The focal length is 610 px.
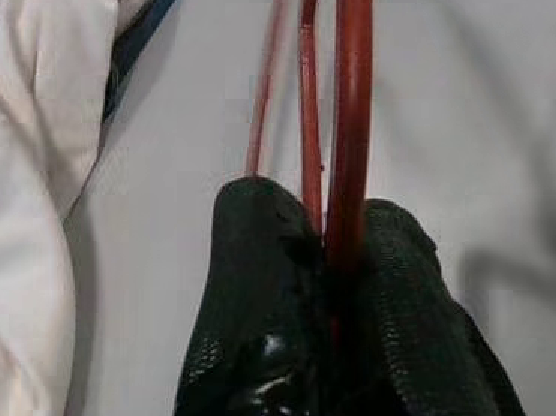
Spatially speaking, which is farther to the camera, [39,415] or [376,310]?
[39,415]

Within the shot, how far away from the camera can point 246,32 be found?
0.267 meters

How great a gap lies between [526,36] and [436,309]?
0.145m

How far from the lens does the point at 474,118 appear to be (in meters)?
0.180

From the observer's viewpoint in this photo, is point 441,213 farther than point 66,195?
No

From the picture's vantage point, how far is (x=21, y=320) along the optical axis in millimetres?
215

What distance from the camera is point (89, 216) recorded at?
0.838 ft

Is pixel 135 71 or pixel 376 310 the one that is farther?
pixel 135 71

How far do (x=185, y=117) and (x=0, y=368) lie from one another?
0.120 meters

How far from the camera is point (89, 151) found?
0.272 m

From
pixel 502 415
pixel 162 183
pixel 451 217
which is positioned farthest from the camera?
pixel 162 183

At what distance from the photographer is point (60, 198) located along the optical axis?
0.852 feet

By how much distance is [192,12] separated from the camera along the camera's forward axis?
0.993ft

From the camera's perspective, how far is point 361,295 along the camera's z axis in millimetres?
72

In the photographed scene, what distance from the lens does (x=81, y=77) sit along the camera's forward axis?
0.892 feet

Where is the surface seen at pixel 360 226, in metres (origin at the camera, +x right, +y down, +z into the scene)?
(0.010, 0.002, 0.076)

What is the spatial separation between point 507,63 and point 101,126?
187mm

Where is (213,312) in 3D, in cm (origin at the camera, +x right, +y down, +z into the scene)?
(-0.7, 1.1, 6.8)

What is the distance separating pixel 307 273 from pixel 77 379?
0.537ft

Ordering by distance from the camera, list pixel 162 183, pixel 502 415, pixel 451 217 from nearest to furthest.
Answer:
1. pixel 502 415
2. pixel 451 217
3. pixel 162 183

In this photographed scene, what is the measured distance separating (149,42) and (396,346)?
0.276 m

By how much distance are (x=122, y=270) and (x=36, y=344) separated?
3.8 centimetres

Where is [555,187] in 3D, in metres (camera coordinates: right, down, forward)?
(0.072, -0.005, 0.157)
